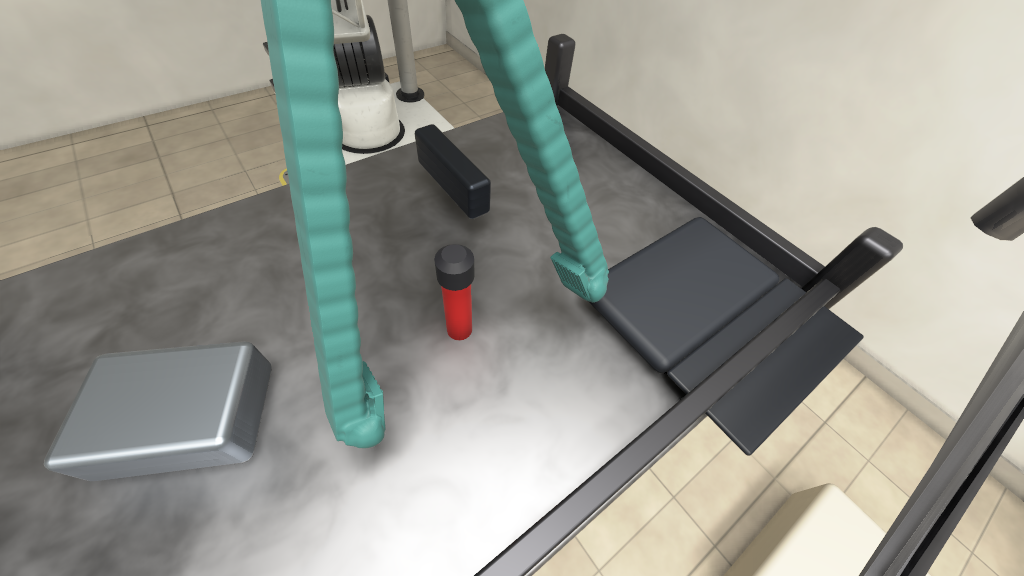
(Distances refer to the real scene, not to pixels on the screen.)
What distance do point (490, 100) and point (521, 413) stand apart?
2371 millimetres

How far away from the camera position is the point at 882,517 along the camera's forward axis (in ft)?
3.918

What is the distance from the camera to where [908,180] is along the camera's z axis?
1.139m

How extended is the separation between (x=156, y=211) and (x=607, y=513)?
2.088m

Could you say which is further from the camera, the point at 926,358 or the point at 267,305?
the point at 926,358

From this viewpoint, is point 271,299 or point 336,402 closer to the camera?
point 336,402

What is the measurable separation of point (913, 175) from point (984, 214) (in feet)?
3.461

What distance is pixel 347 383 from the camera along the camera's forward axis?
9.84 inches

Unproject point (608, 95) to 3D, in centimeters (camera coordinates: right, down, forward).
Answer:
(44.2, -88.3, 186.4)

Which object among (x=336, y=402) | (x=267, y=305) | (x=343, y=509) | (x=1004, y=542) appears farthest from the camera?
(x=1004, y=542)

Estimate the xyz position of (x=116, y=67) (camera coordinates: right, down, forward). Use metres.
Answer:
(-1.857, -1.035, 1.910)

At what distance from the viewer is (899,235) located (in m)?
1.212

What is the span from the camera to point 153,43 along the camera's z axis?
192.8 centimetres

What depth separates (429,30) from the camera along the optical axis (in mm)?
2658

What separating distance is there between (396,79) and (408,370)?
2.549 metres

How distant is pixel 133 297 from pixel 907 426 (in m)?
2.014

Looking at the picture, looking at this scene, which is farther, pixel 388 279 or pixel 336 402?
pixel 388 279

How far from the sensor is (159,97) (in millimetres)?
2077

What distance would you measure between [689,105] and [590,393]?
61.14 inches

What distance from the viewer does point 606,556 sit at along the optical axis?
109.2 centimetres

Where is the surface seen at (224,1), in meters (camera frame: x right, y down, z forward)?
(-1.396, -1.391, 1.975)

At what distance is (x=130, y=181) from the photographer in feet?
5.926

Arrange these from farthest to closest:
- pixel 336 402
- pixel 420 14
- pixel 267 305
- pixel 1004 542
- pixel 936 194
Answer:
pixel 420 14, pixel 1004 542, pixel 936 194, pixel 267 305, pixel 336 402
